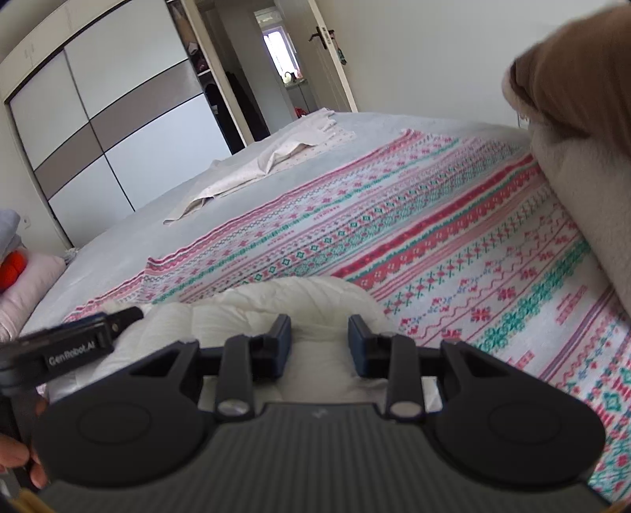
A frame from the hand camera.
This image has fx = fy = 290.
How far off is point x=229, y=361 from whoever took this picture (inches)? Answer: roughly 3.1 in
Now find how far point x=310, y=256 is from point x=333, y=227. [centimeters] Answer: roughly 5.7 cm
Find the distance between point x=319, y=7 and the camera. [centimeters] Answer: roughly 147.8 cm
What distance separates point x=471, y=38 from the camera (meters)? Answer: roughly 0.797 m
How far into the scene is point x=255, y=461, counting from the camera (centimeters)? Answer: roughly 4.1 cm
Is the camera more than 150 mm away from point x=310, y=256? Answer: yes
